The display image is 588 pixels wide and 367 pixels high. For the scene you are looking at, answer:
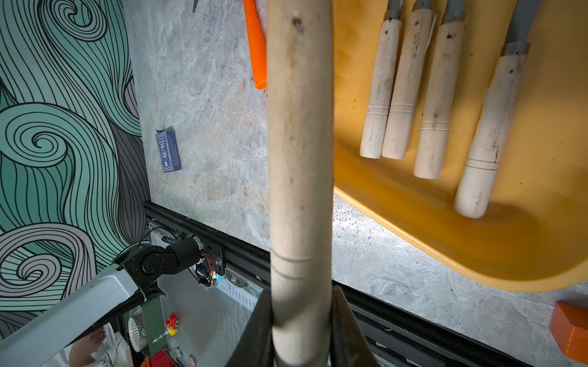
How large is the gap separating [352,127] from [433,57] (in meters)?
0.099

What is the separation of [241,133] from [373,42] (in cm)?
24.6

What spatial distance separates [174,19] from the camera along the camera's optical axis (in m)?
0.426

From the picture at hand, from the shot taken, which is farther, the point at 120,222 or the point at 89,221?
the point at 120,222

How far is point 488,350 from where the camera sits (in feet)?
0.749

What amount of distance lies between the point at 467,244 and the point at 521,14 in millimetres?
174

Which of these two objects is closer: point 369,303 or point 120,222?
point 369,303

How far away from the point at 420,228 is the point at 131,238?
81.9cm

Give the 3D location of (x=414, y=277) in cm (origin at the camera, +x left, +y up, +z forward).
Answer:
(-14.2, -11.0, 25.4)

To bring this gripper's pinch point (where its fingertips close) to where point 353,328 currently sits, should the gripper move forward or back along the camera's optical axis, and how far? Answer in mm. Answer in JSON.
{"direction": "back", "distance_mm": 34}

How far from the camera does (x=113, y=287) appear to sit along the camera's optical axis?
0.352 metres

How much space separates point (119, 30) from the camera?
572 mm

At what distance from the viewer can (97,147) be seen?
0.569 m

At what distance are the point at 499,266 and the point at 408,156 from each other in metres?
0.115

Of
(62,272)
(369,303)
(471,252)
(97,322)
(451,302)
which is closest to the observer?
(471,252)

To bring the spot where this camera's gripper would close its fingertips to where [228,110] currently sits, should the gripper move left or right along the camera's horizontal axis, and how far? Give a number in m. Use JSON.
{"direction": "left", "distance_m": 0.133}

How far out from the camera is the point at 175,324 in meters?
0.681

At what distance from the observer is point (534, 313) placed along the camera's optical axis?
0.199m

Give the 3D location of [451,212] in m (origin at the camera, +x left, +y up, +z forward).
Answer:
(-0.150, -0.028, 0.204)

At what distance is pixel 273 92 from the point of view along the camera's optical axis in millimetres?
58

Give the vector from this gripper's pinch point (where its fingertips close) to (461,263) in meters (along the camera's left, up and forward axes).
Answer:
(-0.126, -0.009, 0.066)

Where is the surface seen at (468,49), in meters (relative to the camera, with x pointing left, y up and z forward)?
(-0.151, 0.111, 0.185)

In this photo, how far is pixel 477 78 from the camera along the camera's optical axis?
185mm

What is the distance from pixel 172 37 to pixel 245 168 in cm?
32.2

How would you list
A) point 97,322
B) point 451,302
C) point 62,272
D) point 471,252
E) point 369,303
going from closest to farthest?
1. point 471,252
2. point 451,302
3. point 369,303
4. point 97,322
5. point 62,272

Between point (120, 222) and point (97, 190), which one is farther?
point (120, 222)

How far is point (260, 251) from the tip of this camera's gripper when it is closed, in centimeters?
32.6
